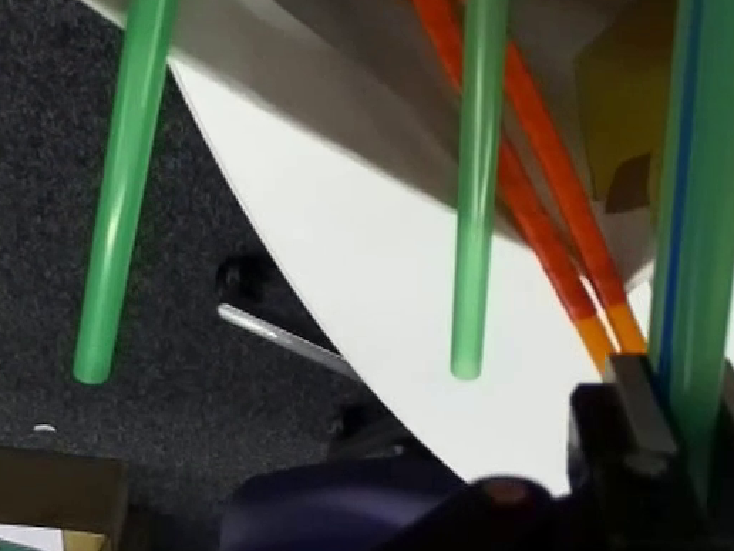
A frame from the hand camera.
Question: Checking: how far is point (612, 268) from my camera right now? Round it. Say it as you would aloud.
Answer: Twenty-two centimetres.

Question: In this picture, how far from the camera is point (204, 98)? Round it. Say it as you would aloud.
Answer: Thirty-one centimetres.

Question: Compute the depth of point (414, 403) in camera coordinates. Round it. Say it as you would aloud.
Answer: Forty-one centimetres.

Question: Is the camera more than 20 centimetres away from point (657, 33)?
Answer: Yes.

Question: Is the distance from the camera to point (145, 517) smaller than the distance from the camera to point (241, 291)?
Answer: No.

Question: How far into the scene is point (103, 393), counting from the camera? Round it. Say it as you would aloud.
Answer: One hundred sixty-one centimetres.

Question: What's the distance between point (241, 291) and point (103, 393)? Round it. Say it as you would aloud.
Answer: Thirty-eight centimetres.

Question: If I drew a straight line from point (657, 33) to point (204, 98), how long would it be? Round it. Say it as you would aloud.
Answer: Fourteen centimetres.

